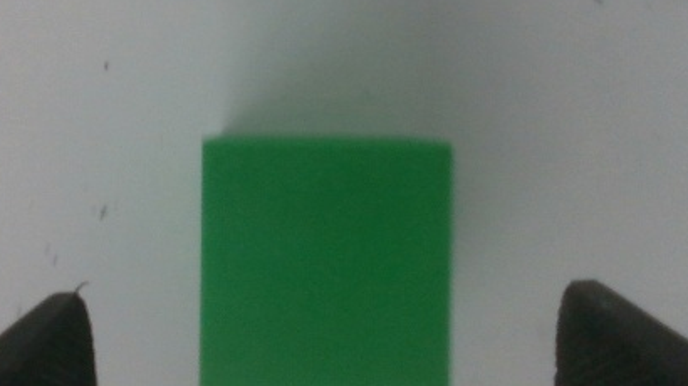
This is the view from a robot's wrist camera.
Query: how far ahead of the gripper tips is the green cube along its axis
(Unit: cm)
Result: ~3.1 centimetres
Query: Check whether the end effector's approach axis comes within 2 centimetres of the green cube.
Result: Yes
